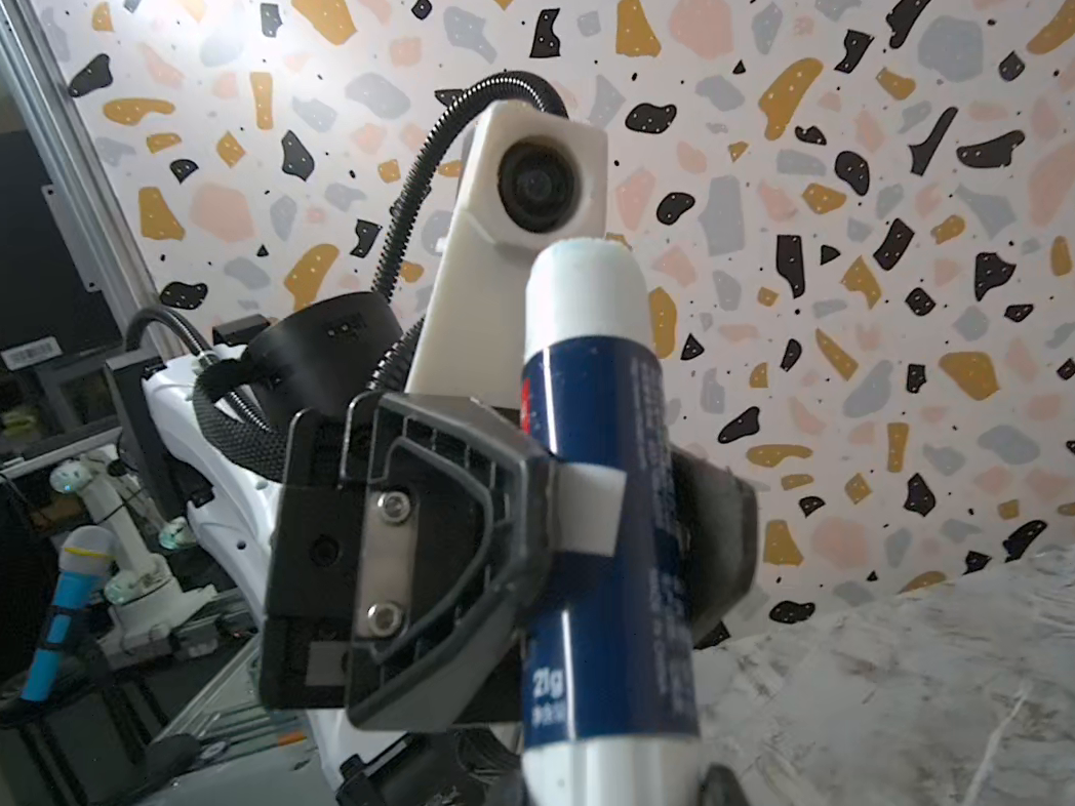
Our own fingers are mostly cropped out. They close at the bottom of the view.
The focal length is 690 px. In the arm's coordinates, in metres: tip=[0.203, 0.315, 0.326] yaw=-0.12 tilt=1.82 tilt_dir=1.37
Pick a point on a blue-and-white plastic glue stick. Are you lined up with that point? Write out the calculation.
Blue-and-white plastic glue stick: at (606, 397)
Going straight down, the gripper lands at: (607, 804)
Gap right in the image ≈ 0.013 m
Gap up in the image ≈ 0.026 m
Image right, in the arm's axes = (cos(yaw), sin(yaw)) = (cos(-0.12), sin(-0.12)) = (0.993, -0.120)
Image up, in the arm's axes = (-sin(yaw), cos(yaw)) = (0.120, 0.993)
Move = gap right × image right + gap up × image up = 0.013 × (0.993, -0.120) + 0.026 × (0.120, 0.993) = (0.016, 0.024) m
Target = tip + move = (0.203, 0.315) + (0.016, 0.024) = (0.219, 0.339) m
Distance to move = √(0.016² + 0.024²) = 0.029 m
Lined up (within 0.02 m)? 0.029 ≥ 0.02, so no
